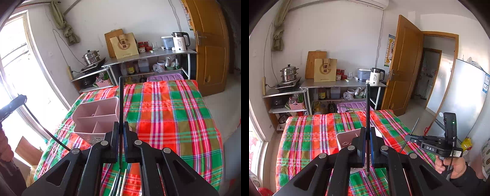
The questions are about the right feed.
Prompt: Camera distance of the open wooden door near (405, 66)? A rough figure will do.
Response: 140 cm

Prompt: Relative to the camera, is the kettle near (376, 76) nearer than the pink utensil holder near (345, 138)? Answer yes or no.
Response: no

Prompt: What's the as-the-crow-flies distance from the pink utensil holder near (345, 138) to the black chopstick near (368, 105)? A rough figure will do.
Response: 24 cm

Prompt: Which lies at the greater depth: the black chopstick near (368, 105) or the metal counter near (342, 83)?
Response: the metal counter

